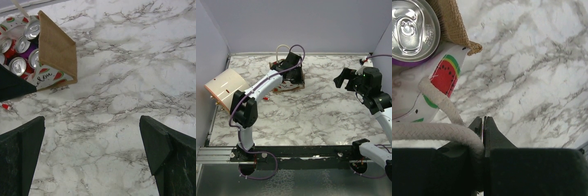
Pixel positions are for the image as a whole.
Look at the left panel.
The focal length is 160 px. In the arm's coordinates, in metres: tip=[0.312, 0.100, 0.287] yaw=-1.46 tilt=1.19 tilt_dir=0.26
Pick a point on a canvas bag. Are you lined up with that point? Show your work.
Canvas bag: pixel (56, 50)
Going straight down, the gripper lands at: (133, 134)
Offset right in the image ≈ -0.152 m
Offset up in the image ≈ 0.193 m
Image right, in the arm's axes = (cos(yaw), sin(yaw)) = (cos(-1.46), sin(-1.46)) = (0.111, -0.994)
Image up, in the arm's axes = (-sin(yaw), cos(yaw)) = (0.994, 0.111)
Move = offset right × image right + offset up × image up = -0.152 × (0.111, -0.994) + 0.193 × (0.994, 0.111) = (0.175, 0.173) m
New position = tip + move = (0.312, 0.100) + (0.175, 0.173) = (0.487, 0.273) m
Distance to move = √(0.175² + 0.173²) = 0.246 m
Lined up (within 0.02 m)? 0.246 ≥ 0.02, so no
